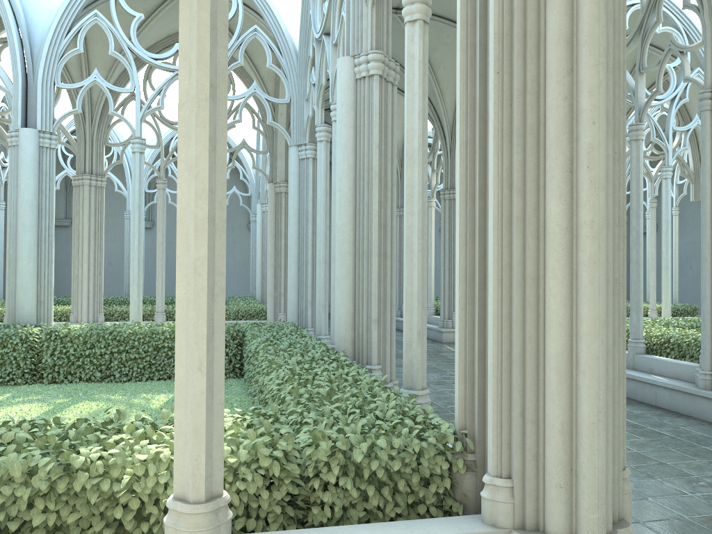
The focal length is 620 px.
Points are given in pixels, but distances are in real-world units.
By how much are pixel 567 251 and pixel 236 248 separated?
85.1 ft

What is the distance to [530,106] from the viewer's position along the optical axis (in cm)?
280

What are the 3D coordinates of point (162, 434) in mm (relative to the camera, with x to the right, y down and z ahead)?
(-968, 836, 3083)

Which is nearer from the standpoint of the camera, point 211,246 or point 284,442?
point 211,246

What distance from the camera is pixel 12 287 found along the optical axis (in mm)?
10047

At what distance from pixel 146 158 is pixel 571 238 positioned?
74.3 ft

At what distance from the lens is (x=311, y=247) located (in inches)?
430

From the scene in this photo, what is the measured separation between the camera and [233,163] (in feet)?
50.9

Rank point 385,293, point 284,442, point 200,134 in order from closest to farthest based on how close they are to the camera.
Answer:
point 200,134 < point 284,442 < point 385,293

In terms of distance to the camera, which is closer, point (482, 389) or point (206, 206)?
point (206, 206)

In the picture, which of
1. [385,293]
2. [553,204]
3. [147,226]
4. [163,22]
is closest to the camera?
[553,204]

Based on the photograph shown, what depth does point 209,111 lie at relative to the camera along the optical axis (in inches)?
99.3

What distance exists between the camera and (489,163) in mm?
2903

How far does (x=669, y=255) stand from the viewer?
42.0 ft

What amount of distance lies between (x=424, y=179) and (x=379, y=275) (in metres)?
1.64

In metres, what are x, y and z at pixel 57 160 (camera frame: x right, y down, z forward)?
(-12.40, -4.43, 25.59)

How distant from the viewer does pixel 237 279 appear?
27859 millimetres

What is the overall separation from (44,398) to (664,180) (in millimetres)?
12087

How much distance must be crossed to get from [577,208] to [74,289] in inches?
555

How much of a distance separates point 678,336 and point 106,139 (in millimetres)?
12873

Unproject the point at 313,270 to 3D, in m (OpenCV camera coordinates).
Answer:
(-0.75, 0.06, 10.97)

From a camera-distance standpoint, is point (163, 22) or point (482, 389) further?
point (163, 22)

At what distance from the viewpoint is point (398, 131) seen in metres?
20.5
